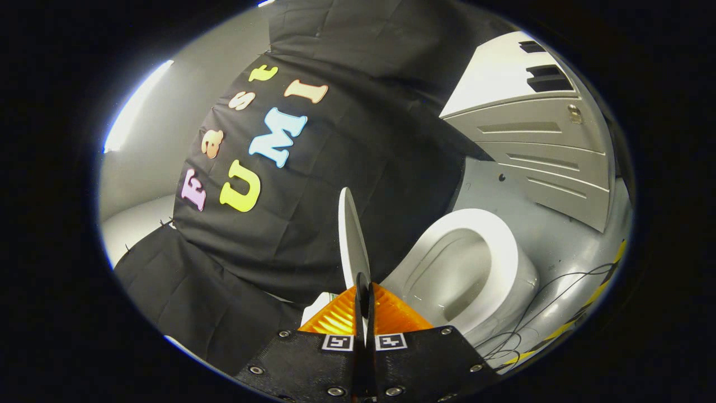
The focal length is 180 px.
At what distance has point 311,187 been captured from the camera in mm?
1022

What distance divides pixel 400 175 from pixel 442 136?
1.592 feet

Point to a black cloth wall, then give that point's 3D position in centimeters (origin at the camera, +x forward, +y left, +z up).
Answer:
(346,168), at (104.5, 11.3, 26.8)

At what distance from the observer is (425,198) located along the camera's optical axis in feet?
3.82

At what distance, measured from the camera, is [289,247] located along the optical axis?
1.03m

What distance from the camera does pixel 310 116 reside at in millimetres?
962

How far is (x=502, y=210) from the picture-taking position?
2.626ft

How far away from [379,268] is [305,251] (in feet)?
1.63

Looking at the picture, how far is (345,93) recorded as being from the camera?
98.4 cm

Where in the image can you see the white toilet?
(475, 268)

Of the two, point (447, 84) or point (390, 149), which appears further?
point (390, 149)

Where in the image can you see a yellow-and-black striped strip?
(582, 313)

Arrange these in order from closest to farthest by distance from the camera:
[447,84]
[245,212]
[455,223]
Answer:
[455,223] < [447,84] < [245,212]

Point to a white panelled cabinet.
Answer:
[548,151]

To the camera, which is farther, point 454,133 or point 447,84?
point 454,133

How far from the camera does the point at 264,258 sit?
3.313ft

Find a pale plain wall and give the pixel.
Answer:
(145, 157)

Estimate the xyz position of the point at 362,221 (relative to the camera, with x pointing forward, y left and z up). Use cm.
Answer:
(109.6, 1.9, -9.1)

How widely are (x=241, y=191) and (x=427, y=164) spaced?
4.018 ft

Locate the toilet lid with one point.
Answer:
(352,240)

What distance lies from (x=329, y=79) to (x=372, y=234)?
1233 millimetres

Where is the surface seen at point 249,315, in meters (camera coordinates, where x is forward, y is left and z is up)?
(0.756, 0.707, -0.741)

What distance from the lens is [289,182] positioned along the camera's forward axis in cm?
99.6
